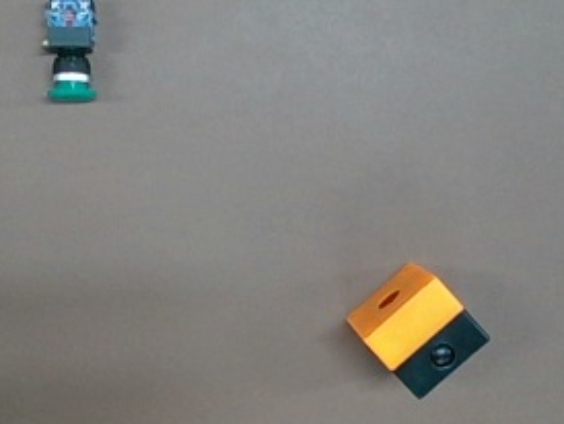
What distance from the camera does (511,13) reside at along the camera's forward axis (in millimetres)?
661

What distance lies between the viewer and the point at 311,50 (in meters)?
0.647

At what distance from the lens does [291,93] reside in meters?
0.649

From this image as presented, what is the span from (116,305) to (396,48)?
0.307m

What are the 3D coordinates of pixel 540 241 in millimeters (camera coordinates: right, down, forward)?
(210, 26, 682)

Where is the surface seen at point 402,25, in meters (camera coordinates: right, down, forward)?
(0.093, -0.146, 0.653)

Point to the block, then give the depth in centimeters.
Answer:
[416,332], 60.0 centimeters

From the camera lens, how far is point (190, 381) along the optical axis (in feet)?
2.175

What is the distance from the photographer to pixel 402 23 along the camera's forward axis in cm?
65.3

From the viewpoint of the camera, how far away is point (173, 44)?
635 mm

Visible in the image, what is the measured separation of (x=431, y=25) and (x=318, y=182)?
0.494 ft

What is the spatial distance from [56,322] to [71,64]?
21.0 cm

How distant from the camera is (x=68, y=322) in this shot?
647 mm

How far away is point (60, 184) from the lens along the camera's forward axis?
636 millimetres

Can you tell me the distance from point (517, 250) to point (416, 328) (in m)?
0.136

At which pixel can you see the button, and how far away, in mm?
(71, 48), 607 mm
